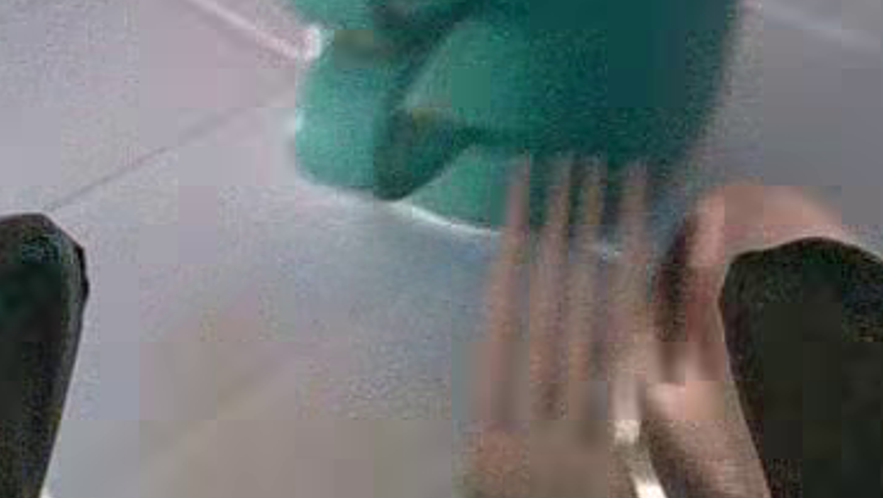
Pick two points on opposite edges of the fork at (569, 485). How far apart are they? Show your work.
True size ≈ 2.2 cm
Edge pixels: (467, 481), (632, 488)
Size in the image = √((632 - 467)² + (488 - 481)²) = 165 px
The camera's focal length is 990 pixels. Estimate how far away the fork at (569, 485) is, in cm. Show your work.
Distance = focal length × true size / size in the image = 990 × 2.2 / 165 = 13.2 cm
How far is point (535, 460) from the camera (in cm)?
13.7
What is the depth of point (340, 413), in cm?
15.2
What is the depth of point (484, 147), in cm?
16.3
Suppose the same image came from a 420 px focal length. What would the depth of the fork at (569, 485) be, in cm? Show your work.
Distance = focal length × true size / size in the image = 420 × 2.2 / 165 = 5.6 cm
